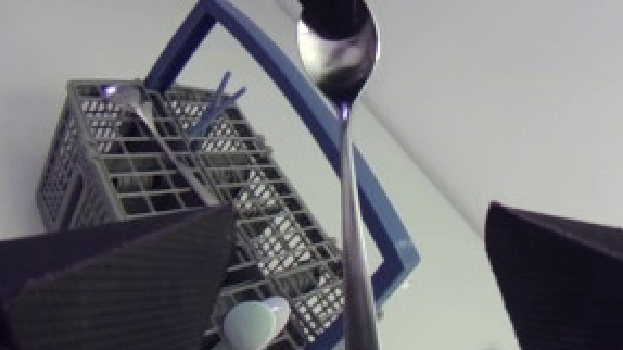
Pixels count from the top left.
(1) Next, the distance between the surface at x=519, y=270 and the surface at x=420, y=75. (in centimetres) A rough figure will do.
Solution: ~77 cm
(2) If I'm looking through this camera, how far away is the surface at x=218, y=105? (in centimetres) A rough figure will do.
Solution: 35 cm or so.
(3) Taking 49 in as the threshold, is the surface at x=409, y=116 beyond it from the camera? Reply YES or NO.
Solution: NO
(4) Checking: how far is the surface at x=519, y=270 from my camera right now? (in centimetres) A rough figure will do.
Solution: 9 cm, roughly.
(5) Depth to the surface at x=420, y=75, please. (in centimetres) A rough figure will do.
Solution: 82 cm.
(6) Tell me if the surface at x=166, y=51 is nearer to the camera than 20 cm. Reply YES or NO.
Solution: NO
